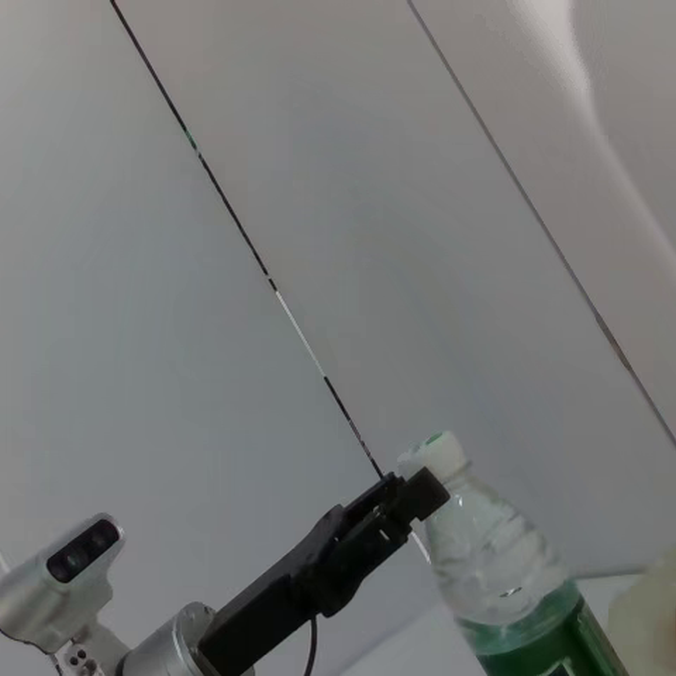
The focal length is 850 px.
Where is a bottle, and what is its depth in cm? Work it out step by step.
Location: (526, 620)
Opposite edges: (448, 603), (548, 545)
Size in pixels = sqrt((548 - 448)^2 + (603 - 545)^2) = 116 px
Actual size ≈ 5.8 cm
Distance = focal length * actual size / size in pixels = 850 * 5.8 / 116 = 42.5 cm
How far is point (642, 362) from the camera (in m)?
0.649
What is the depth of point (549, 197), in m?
0.658
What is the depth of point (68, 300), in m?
0.939
